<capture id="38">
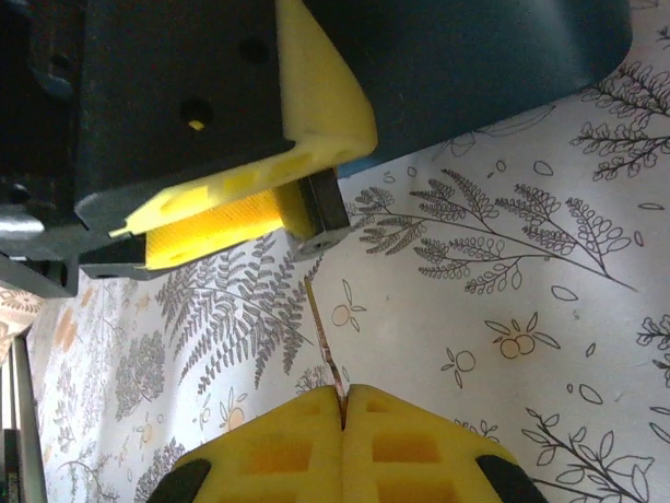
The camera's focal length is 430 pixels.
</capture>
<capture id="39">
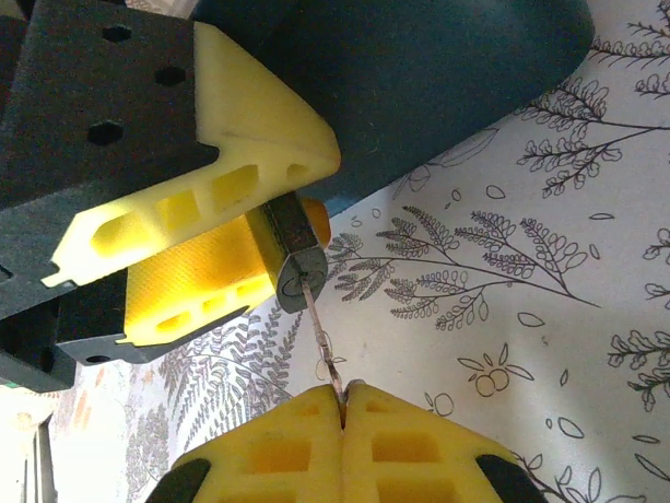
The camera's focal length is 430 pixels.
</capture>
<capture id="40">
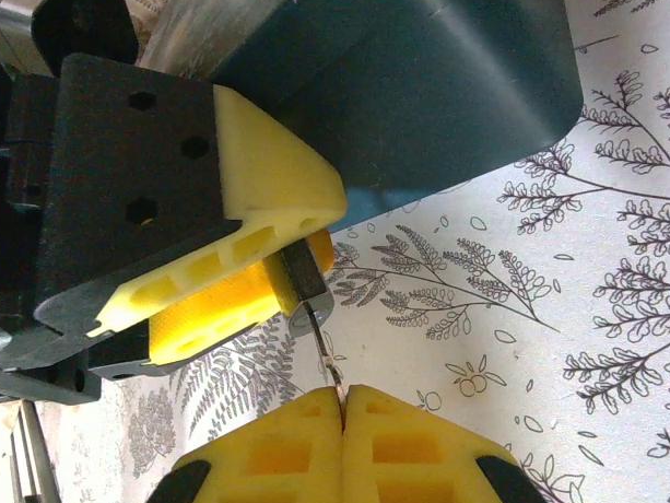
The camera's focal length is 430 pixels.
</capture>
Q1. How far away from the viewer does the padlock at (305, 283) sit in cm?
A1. 10.3 cm

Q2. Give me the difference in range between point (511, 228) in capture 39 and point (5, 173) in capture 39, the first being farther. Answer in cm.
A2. 4.5 cm

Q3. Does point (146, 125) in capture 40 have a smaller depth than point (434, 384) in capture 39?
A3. yep

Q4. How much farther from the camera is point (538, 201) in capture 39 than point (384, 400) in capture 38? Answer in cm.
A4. 2.3 cm

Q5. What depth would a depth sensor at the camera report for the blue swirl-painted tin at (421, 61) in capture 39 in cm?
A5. 9.6 cm

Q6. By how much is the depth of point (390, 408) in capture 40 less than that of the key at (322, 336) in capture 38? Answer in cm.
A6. 7.5 cm

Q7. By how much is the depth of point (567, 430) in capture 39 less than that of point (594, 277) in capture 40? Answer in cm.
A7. 2.4 cm

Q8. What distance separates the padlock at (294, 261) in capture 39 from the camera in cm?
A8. 9.2 cm

